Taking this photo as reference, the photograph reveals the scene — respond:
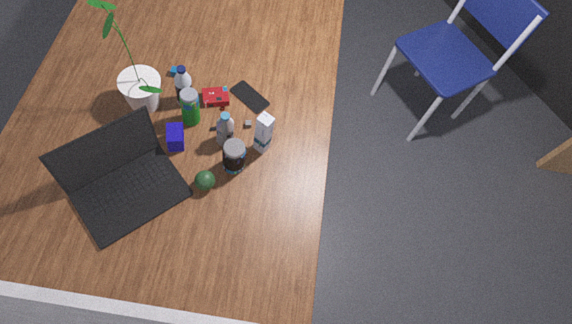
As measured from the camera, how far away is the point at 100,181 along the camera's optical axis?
1297 mm

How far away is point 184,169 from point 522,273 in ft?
6.114

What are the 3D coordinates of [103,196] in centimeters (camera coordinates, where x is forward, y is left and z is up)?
(127.4, 57.3, -10.7)

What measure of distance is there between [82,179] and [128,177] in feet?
0.437

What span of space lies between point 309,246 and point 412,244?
1045mm

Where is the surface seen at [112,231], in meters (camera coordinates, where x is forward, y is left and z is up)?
(1.227, 0.523, -0.211)

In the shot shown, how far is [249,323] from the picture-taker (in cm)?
63.9

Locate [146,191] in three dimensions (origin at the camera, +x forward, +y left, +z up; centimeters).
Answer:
(130.0, 44.6, -9.4)

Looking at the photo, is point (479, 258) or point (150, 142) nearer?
point (150, 142)

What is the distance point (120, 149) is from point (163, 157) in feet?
0.472

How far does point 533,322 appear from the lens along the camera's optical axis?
2034mm

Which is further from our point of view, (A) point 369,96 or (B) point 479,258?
(A) point 369,96

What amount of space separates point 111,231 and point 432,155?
6.128 ft

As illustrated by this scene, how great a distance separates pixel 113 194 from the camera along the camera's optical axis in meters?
1.281

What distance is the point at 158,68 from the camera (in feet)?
5.093

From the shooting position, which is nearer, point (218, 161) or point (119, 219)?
point (119, 219)

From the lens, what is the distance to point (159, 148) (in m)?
1.380

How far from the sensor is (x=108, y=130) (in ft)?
3.907

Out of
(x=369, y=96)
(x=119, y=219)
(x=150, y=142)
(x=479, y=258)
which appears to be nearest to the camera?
(x=119, y=219)

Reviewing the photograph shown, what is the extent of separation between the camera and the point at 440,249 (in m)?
2.153

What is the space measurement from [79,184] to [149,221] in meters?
0.243

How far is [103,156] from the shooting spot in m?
1.248

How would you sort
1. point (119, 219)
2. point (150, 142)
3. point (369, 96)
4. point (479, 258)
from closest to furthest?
point (119, 219)
point (150, 142)
point (479, 258)
point (369, 96)
